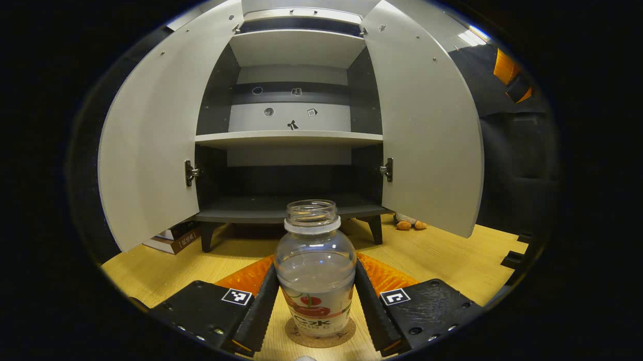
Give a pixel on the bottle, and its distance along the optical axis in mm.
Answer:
[315,269], 92 mm

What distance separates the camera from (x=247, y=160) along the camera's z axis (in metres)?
0.541

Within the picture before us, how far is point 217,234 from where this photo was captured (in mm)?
435

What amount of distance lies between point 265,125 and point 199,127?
0.288 m

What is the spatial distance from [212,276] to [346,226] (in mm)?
459

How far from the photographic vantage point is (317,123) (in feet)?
1.975

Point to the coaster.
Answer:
(320, 341)

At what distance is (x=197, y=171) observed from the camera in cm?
28.7

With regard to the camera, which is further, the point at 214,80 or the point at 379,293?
the point at 214,80

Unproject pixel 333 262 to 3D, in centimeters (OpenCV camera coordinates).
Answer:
(0.8, 6.0, 9.6)

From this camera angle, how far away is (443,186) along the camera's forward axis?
0.214 m

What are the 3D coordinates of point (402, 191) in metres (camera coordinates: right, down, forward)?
(0.171, 0.026, 0.322)

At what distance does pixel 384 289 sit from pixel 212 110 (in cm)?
54.2

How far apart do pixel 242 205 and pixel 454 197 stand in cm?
47.7

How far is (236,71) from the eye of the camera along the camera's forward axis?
0.459 m

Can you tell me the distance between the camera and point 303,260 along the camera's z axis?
0.314ft

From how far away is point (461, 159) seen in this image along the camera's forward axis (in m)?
0.175

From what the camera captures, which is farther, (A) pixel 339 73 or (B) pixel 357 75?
(A) pixel 339 73

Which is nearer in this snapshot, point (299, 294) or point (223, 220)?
point (299, 294)
